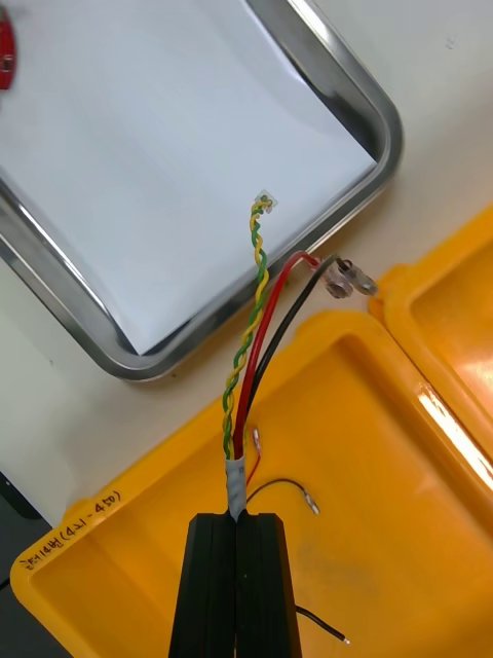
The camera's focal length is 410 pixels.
Q1. pixel <77, 356> further than 50 cm from cam
Reply YES or NO.
A1. NO

Q2. Need depth of pixel <425, 192> from the camera.
A2. 28 cm

Q3. Give me the range from the camera to pixel <478, 157>.
A3. 28 cm

Q4. From the camera, how far is pixel <131, 143>?
A4. 29 cm

Q5. How far off is pixel <188, 141> from whoever took this picture?
A5. 28 cm

